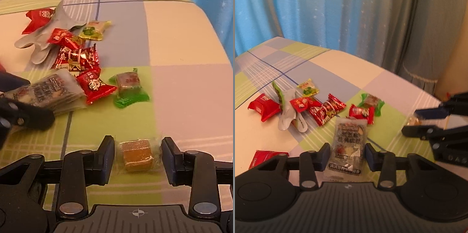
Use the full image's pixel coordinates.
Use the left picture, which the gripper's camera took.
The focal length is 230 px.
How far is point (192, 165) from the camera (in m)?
0.097
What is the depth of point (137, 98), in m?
0.215
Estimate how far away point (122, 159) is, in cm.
17.1
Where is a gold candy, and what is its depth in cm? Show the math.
Pixel: (137, 155)
Endpoints: (123, 159), (152, 152)
Apparent size = sqrt((152 - 123)^2 + (159 - 152)^2) = 30 px
Physical size: about 2.2 cm
Depth = focal length * physical size / apparent size = 230 * 2.2 / 30 = 16.9 cm
